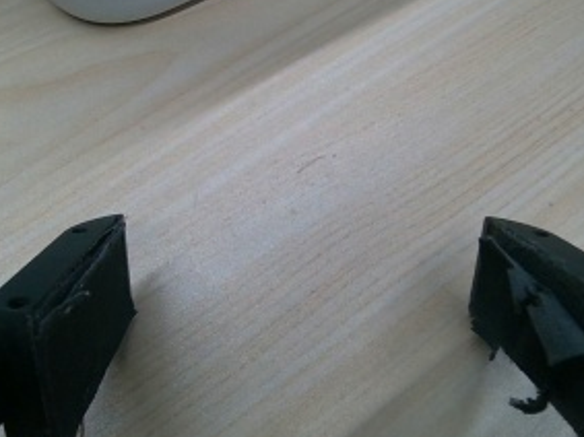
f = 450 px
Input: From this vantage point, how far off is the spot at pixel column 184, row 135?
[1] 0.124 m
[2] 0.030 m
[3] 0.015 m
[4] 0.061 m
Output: [1]
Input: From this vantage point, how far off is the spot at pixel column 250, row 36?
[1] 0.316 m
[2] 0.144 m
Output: [2]
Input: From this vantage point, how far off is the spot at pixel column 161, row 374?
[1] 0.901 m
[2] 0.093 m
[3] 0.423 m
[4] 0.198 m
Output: [2]
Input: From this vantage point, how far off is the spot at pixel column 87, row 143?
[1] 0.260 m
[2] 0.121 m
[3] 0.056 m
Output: [2]
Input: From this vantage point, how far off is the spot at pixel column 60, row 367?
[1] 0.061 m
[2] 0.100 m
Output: [1]
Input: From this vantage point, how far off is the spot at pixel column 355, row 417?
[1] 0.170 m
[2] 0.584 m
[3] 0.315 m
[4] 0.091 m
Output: [4]
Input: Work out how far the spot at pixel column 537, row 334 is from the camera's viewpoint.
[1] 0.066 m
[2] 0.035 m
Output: [1]
